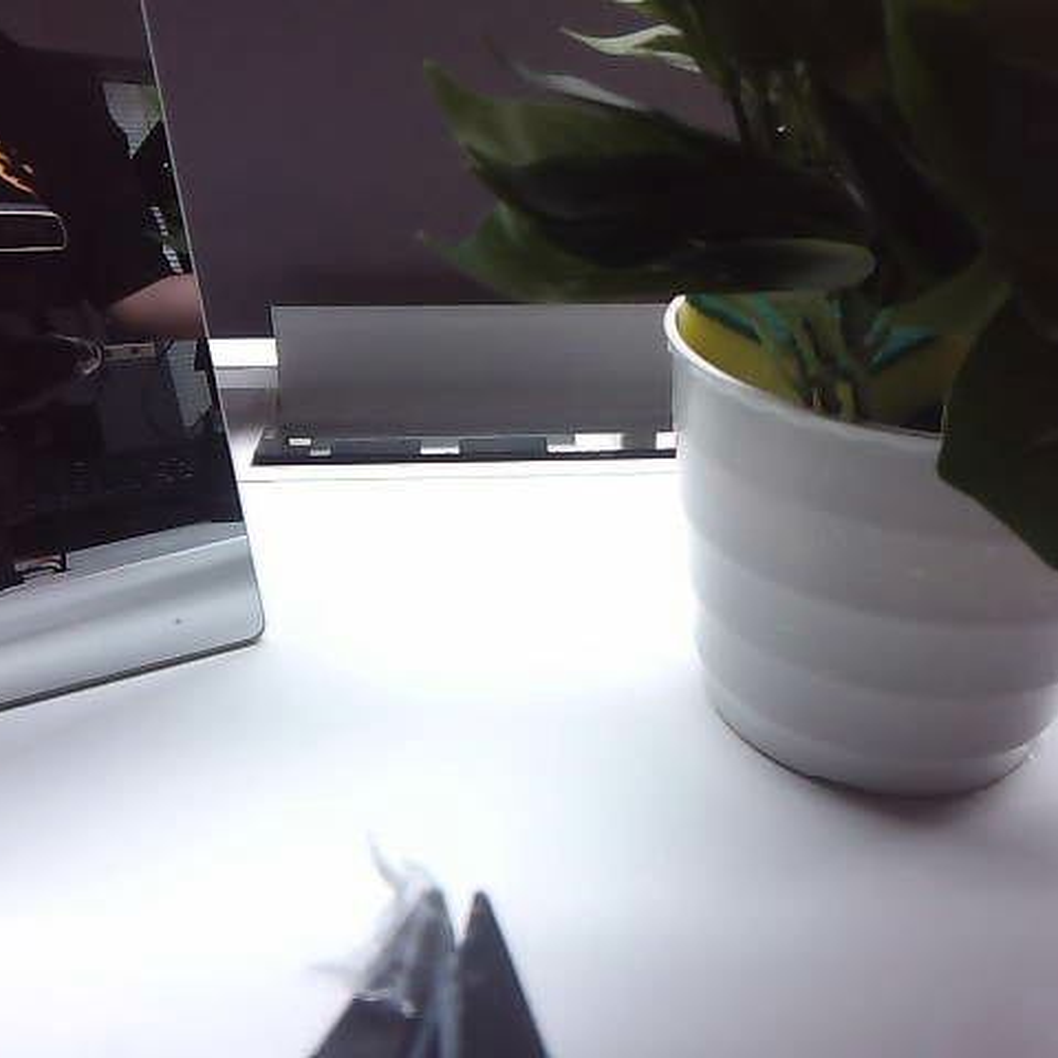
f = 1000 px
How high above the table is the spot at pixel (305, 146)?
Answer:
about 5.6 in
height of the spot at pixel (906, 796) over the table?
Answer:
about 0.0 in
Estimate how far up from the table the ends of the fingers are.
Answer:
about 6.0 in
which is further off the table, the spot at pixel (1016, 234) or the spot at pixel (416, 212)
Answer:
the spot at pixel (1016, 234)
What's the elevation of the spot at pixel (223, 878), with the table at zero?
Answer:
about 0.0 in
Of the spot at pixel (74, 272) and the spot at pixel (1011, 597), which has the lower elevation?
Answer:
the spot at pixel (1011, 597)
